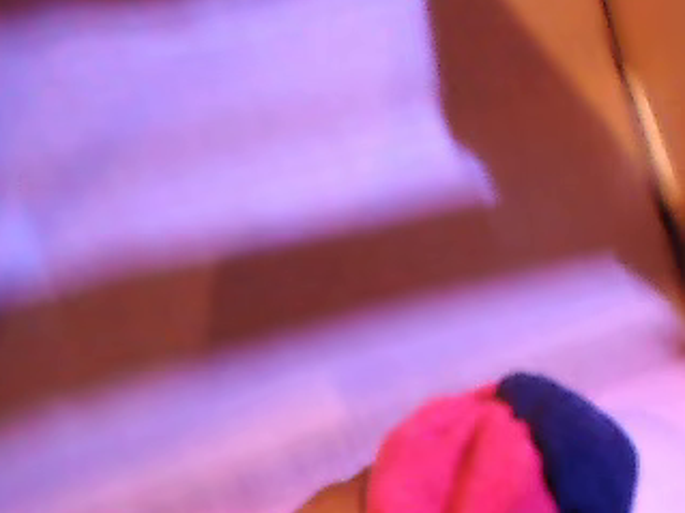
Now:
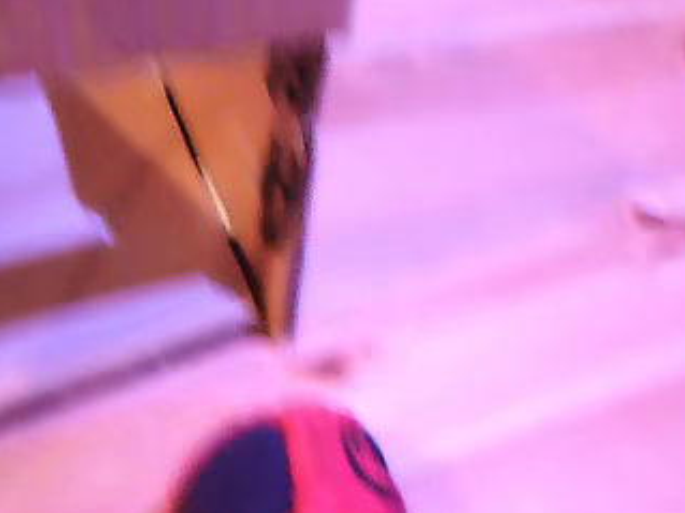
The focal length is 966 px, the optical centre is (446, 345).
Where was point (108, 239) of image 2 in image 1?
[489, 197]
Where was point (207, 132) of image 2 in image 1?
[651, 28]
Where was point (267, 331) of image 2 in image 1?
out of view
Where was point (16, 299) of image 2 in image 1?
[359, 291]
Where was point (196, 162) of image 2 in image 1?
[624, 77]
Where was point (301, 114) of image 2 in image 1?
out of view
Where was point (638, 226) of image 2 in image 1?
out of view
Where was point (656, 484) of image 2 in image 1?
out of view
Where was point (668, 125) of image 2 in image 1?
out of view
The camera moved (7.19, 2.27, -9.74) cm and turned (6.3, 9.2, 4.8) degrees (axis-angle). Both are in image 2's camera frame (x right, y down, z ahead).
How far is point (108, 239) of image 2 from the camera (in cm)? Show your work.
In image 1: (489, 197)
Lens distortion: small
Corrected for the turn = (489, 197) rotated by (-6.3, -9.2, -4.8) degrees = (326, 307)
Shift in x = 326 - 108 = 218 px
Pixels from centre = 326 - 446 = -120 px
Depth = (focal length * move right - pixels from centre * move ahead) / shift = (966 * 7.19 - (-120) * (-9.74)) / 218 = (6945.54 - 1168.8) / 218 = 5776.74 / 218 = 26.5 cm
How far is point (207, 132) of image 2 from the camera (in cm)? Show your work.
In image 1: (651, 28)
Lens distortion: small
Corrected for the turn = (651, 28) rotated by (-6.3, -9.2, -4.8) degrees = (468, 138)
Shift in x = 468 - 207 = 261 px
Pixels from centre = 468 - 446 = 22 px
Depth = (focal length * move right - pixels from centre * move ahead) / shift = (966 * 7.19 - 22 * (-9.74)) / 261 = (6945.54 - (-214.28)) / 261 = 7159.82 / 261 = 27.4 cm
